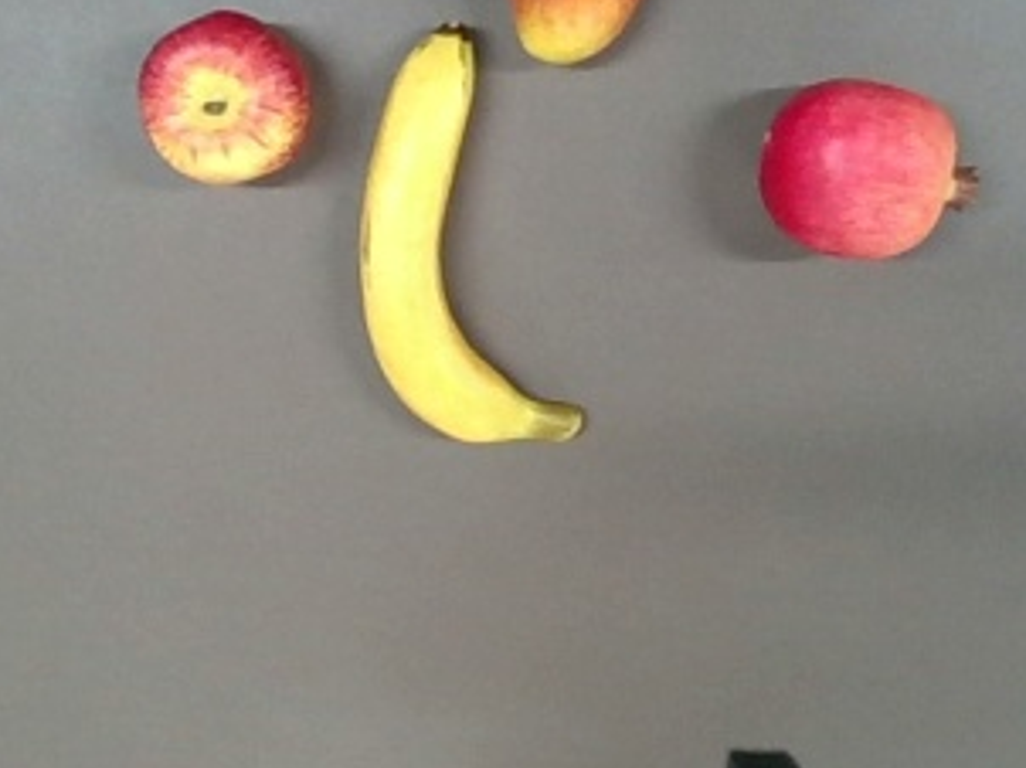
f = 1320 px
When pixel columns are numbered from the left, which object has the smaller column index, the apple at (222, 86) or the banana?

the apple

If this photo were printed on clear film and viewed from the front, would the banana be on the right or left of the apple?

right

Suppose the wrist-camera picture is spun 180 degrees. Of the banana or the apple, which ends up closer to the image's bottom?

the apple

